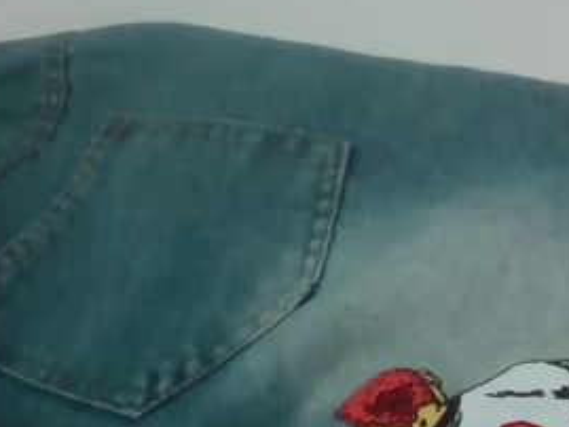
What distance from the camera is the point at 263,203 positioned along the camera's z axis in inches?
16.51

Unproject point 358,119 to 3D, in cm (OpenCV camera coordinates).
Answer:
(2.4, -3.0, 42.7)

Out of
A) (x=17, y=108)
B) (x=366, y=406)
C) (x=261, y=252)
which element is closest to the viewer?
(x=366, y=406)

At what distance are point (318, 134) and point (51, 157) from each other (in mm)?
122

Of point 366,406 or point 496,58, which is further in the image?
point 496,58

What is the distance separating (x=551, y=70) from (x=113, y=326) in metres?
0.16

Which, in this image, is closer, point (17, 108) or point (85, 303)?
point (85, 303)

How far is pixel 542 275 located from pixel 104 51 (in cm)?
24.4

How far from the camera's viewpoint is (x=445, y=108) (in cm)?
40.8

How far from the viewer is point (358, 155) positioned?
41.4cm

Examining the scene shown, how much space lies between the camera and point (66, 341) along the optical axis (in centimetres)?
41.5

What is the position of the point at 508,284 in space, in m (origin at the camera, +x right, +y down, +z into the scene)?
(0.059, 0.019, 0.347)

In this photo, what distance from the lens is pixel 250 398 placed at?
36.0 centimetres

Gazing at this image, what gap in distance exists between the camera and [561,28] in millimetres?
417

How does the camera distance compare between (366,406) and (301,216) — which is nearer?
(366,406)

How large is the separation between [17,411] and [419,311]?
13.5 cm

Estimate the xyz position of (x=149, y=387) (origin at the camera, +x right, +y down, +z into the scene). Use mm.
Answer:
(-40, 52, 382)

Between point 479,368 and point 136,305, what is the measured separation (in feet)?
0.42

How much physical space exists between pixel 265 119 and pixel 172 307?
0.08 meters

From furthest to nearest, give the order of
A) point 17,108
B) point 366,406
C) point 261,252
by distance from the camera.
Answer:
1. point 17,108
2. point 261,252
3. point 366,406

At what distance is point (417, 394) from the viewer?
334 millimetres

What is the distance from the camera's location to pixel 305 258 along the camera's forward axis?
0.39 m

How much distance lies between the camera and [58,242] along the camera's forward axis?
0.46 m
